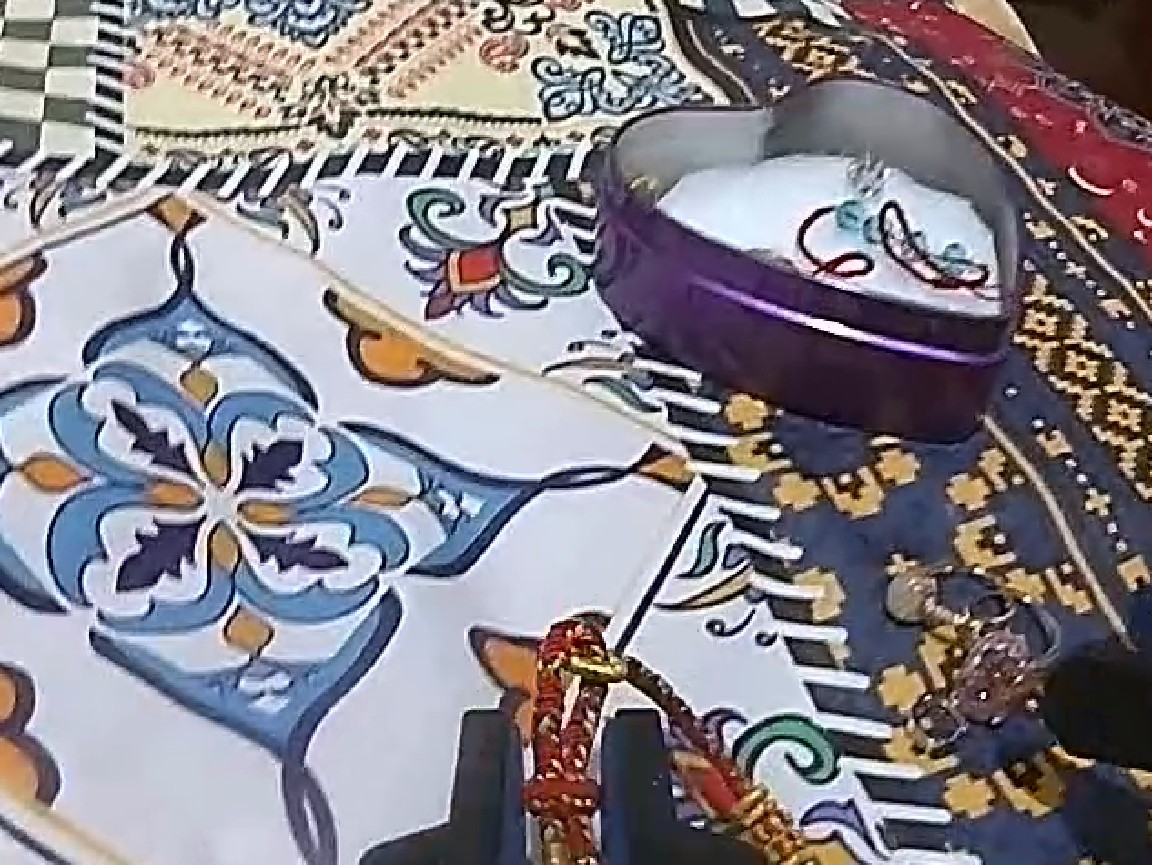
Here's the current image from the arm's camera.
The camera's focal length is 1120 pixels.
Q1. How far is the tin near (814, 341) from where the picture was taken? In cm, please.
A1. The range from the camera to the tin near (814, 341) is 23 centimetres.

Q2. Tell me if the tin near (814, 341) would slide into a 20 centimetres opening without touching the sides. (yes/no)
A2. Yes

